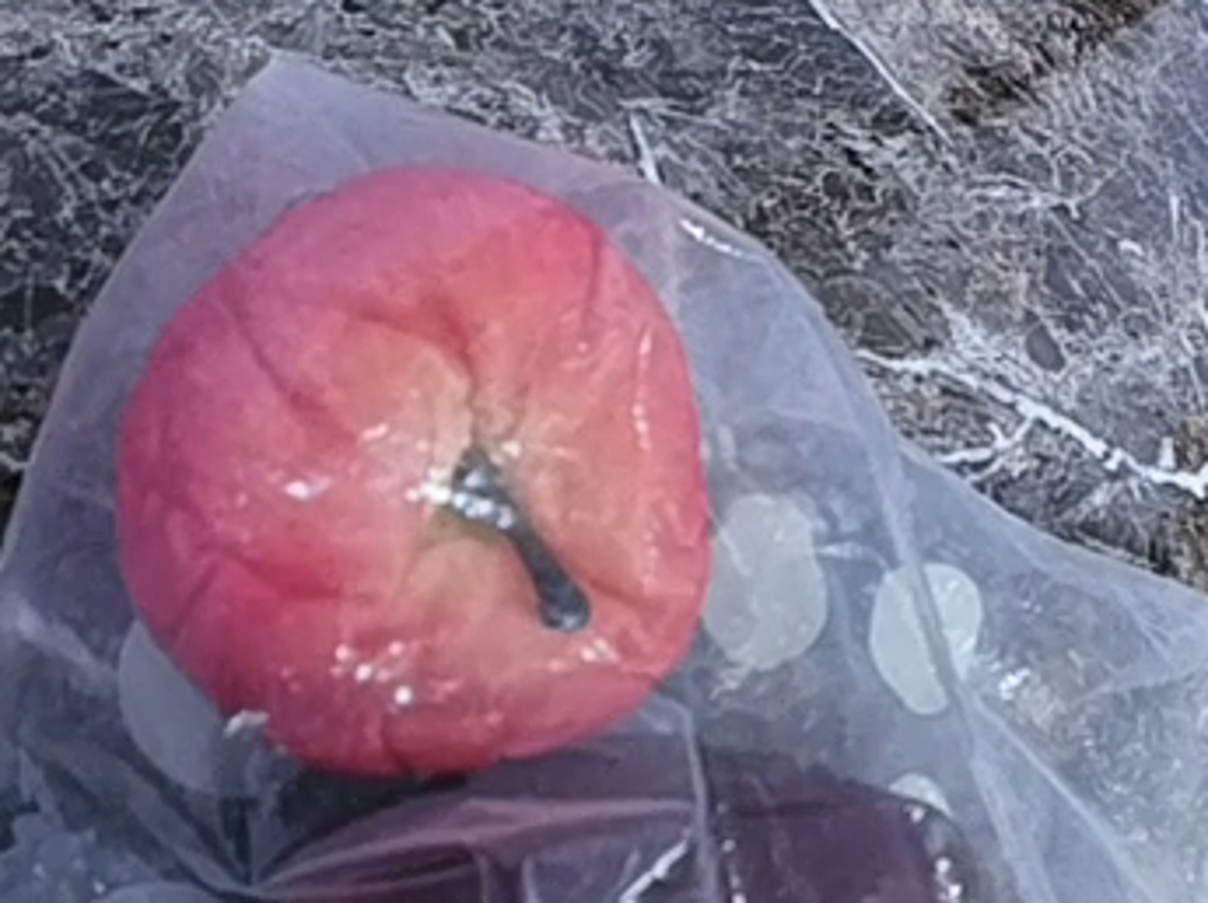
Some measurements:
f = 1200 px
(1) Using the red fruit at (418, 495) as the anchor, say whether the bag at (1069, 838) is right or left of it in the image.
Solution: right
(2) The bag at (1069, 838) is where the red fruit at (418, 495) needs to go. Does it have to move closer to the camera or farther from the camera?
Solution: farther
(3) Against the bag at (1069, 838), is the red fruit at (418, 495) down or up in the picture?
Solution: up
(4) Does the width of the red fruit at (418, 495) exceed 3 centimetres? (Y/N)
Solution: Y
